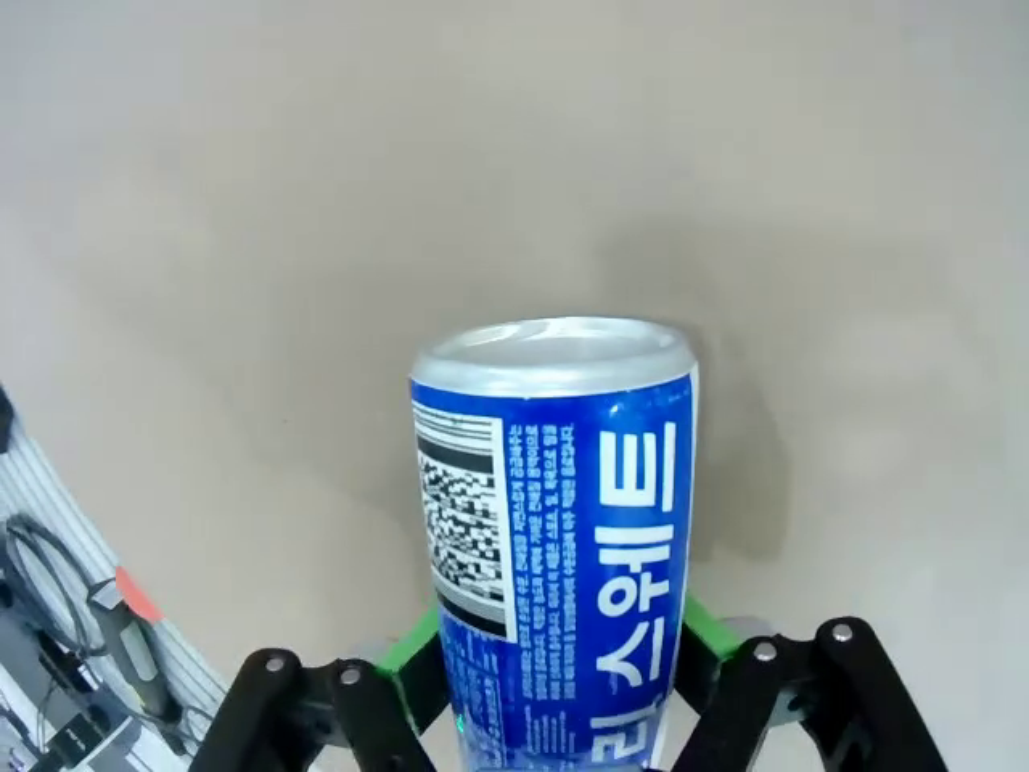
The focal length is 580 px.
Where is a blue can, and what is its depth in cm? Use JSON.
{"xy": [555, 425], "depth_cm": 8.2}
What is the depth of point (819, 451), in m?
0.127
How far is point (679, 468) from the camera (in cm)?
9.2
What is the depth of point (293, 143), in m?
0.136
